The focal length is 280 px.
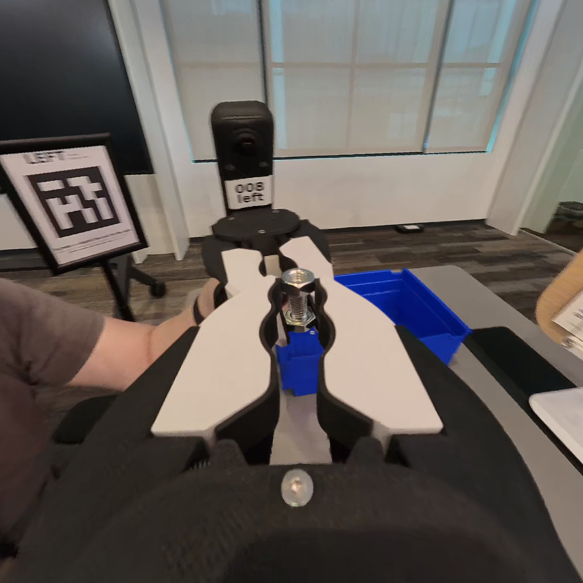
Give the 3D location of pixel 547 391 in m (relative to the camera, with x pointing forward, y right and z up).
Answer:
(0.433, 0.415, -0.161)

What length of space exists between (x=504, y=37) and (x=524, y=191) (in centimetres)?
134.1

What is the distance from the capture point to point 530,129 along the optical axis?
2565mm

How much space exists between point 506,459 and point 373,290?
22.02 inches

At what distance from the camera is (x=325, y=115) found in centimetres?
255.8

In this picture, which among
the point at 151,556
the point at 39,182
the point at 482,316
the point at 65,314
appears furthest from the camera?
the point at 39,182

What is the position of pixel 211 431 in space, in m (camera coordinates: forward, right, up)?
(0.064, -0.018, -0.032)

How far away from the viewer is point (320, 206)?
291.7cm

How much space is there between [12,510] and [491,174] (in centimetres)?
386.7

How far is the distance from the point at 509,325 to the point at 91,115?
1552mm

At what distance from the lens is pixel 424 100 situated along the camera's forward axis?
8.382 feet

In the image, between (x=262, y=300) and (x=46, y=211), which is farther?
(x=46, y=211)

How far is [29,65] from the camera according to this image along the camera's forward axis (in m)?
1.032

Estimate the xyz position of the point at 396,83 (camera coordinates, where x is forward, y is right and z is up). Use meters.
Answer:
(2.475, 0.949, 1.868)

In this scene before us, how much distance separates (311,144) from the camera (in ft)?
8.770

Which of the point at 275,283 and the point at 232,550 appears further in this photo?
the point at 275,283

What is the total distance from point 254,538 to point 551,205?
393.9 centimetres

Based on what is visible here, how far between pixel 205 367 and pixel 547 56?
3825 millimetres

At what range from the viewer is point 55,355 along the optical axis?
0.372m

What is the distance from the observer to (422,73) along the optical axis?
8.047 feet

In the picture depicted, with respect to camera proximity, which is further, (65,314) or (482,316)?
(482,316)

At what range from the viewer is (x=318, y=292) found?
0.123 meters

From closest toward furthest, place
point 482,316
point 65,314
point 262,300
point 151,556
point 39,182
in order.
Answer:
1. point 151,556
2. point 262,300
3. point 65,314
4. point 482,316
5. point 39,182
